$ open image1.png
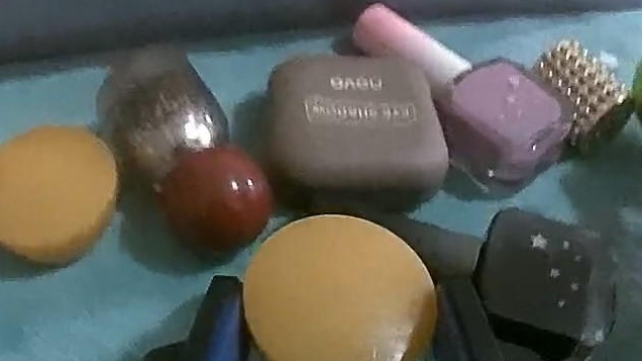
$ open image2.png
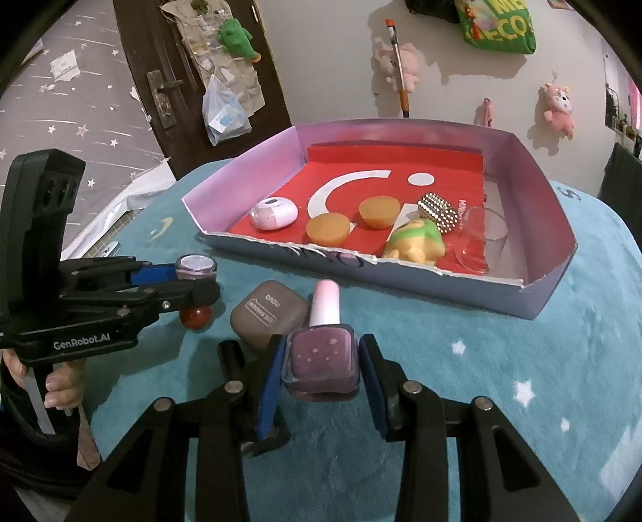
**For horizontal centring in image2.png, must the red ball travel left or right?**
right

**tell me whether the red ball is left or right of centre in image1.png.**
left

